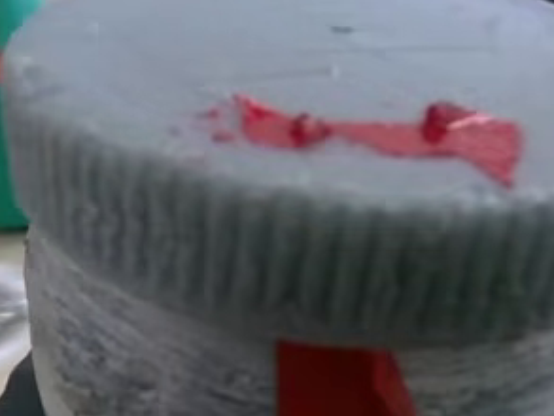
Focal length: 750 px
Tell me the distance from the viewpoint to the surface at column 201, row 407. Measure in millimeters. 52mm.
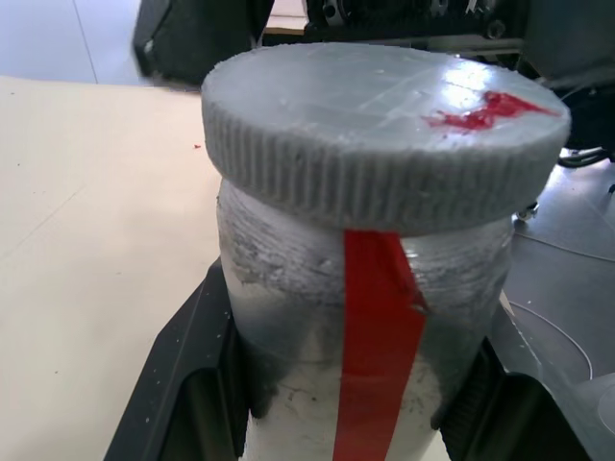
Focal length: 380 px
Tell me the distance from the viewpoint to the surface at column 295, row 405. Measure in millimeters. 63mm.
